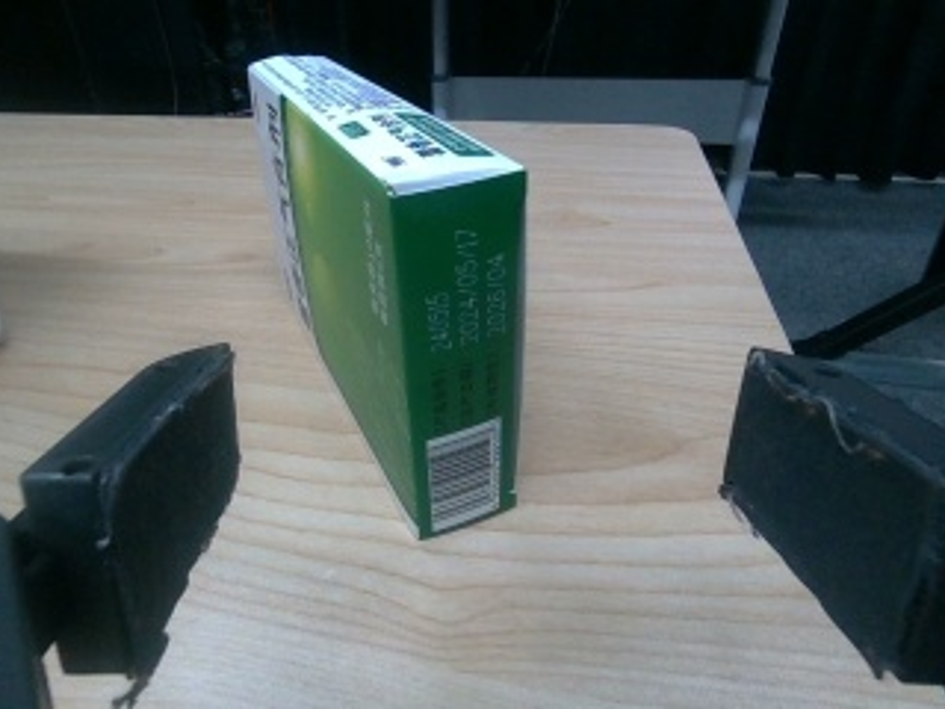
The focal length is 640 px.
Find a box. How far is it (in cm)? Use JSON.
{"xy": [394, 196], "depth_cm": 11.2}
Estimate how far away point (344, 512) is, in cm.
17.2
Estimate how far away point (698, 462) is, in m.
0.182
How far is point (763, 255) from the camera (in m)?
1.655
